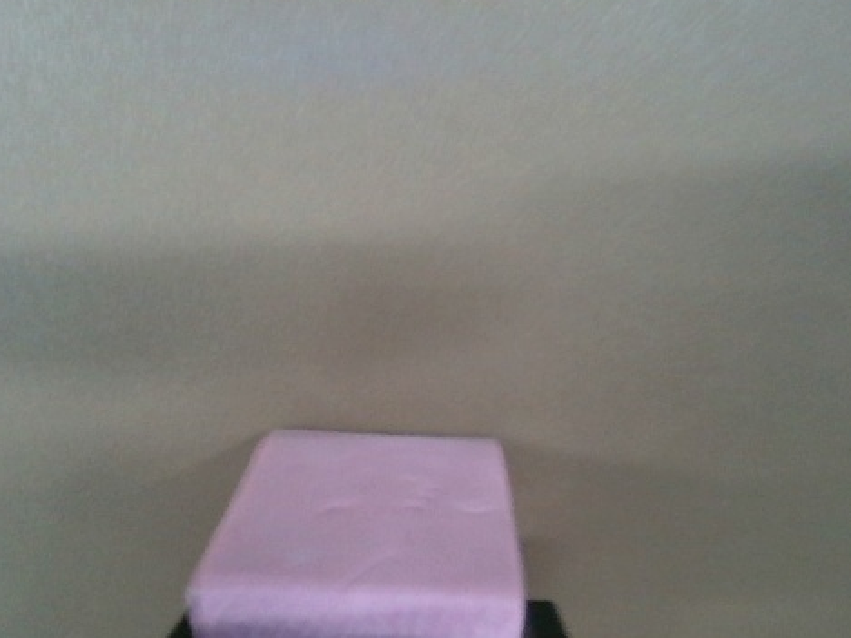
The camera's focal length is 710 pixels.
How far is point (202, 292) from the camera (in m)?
0.17
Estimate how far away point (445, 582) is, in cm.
12.6
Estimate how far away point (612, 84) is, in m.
0.14
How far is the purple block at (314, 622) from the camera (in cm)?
12.7
